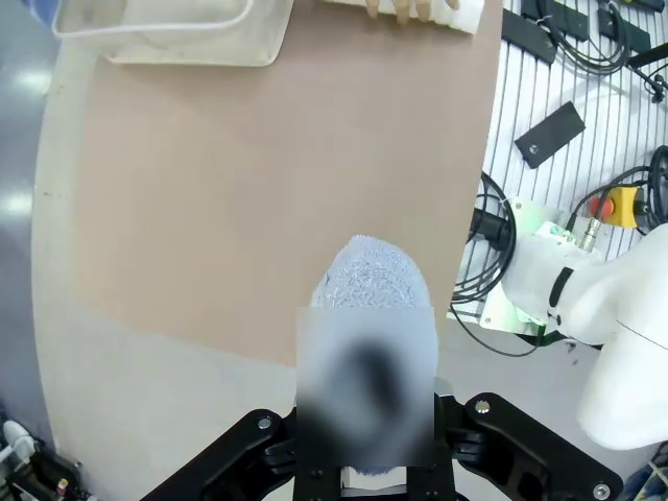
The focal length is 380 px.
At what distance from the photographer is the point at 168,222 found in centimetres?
50.1

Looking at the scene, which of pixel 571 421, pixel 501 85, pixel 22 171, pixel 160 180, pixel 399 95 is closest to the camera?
pixel 399 95

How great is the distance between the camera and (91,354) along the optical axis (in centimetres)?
153.9

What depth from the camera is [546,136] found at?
570 mm

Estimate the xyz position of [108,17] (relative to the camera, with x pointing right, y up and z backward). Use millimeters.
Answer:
(-335, 355, -411)

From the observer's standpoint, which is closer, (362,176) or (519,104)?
(362,176)

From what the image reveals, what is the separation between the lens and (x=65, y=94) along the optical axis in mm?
1360

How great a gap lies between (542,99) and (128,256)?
0.75 meters

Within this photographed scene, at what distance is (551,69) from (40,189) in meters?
2.03

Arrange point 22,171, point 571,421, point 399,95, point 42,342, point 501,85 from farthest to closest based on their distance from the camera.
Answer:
point 42,342 → point 22,171 → point 571,421 → point 501,85 → point 399,95

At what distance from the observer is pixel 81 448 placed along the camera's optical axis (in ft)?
5.48

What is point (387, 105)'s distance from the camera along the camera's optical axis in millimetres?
459

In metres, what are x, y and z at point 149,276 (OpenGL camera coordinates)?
(-0.272, -0.031, -0.516)

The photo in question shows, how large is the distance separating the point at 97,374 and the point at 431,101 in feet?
6.14

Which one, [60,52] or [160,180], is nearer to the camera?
[160,180]

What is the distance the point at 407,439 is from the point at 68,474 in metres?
2.60

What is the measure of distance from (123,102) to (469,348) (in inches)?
49.43

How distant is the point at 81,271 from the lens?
523 mm

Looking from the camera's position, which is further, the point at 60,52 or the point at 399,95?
the point at 60,52

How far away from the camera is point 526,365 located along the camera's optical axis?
127.0cm

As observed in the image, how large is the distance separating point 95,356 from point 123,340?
23.0 cm

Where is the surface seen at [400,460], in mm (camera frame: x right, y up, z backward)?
(18, -54, -88)

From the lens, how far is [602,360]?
32.0cm
